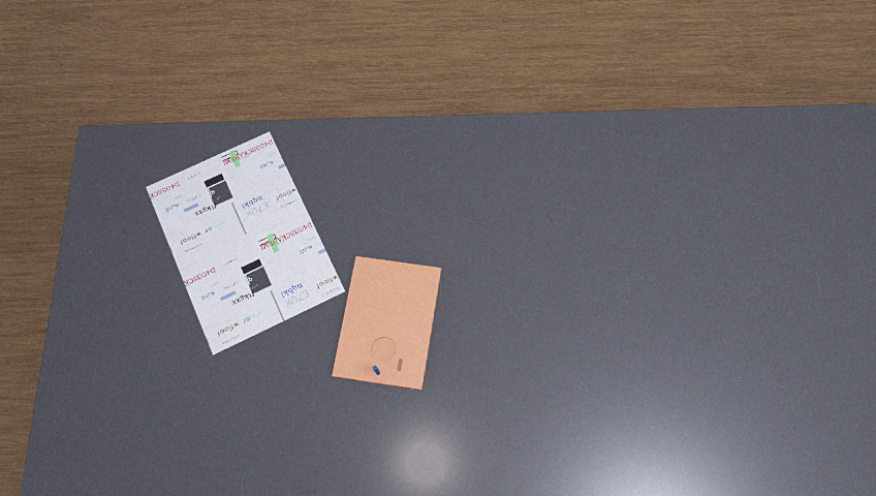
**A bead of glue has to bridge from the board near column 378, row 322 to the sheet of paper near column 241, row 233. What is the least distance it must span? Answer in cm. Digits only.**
0.7

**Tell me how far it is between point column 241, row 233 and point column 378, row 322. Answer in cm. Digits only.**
25.9

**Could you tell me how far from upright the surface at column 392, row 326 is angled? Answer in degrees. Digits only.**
90

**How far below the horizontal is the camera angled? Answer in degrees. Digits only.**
71

